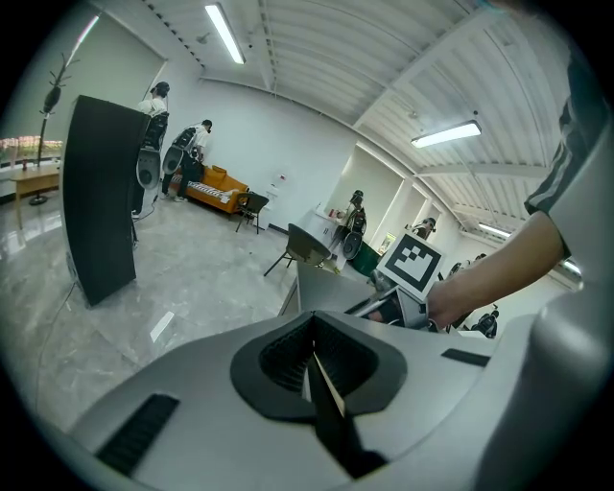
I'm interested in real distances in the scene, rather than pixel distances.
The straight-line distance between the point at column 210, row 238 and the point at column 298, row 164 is 2.19 metres.
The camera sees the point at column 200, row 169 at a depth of 2.29 metres.
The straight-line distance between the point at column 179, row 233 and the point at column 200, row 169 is 1.74 metres.
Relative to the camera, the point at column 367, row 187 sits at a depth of 3.17 metres.
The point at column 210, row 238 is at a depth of 1.65 metres.
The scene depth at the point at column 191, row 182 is 2.16 metres.
